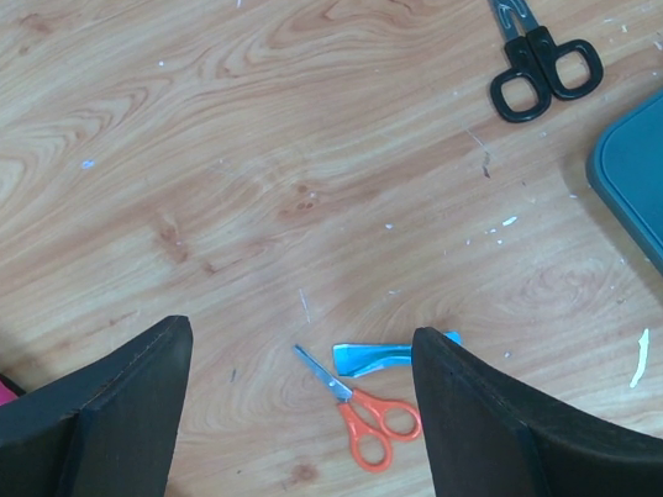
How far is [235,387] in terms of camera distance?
333mm

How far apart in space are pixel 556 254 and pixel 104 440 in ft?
0.948

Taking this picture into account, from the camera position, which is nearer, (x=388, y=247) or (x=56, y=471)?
(x=56, y=471)

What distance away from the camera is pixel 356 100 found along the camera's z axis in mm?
333

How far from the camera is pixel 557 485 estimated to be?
0.212ft

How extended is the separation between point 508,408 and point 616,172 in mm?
274

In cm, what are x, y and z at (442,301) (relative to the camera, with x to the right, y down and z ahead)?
(6.6, 3.2, 32.2)

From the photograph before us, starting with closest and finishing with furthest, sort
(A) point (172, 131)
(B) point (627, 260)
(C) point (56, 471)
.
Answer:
1. (C) point (56, 471)
2. (B) point (627, 260)
3. (A) point (172, 131)

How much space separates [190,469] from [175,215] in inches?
6.49

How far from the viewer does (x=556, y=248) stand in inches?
12.49

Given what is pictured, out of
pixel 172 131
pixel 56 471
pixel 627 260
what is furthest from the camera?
pixel 172 131

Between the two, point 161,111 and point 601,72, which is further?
point 161,111

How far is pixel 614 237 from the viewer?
31.4 cm

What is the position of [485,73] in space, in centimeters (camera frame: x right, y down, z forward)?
(9.1, -10.4, 32.6)

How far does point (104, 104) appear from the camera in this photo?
13.84 inches

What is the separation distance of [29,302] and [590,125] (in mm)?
375

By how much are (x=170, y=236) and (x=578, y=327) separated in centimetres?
25.5

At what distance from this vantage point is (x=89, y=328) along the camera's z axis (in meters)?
0.346

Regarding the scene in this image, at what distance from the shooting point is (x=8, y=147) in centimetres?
35.8

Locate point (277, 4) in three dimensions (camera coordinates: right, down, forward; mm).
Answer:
(-35, -155, 342)

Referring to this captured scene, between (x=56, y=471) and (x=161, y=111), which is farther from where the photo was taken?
(x=161, y=111)

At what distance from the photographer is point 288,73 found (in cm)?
33.9

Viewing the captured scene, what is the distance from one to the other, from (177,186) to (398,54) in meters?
0.162
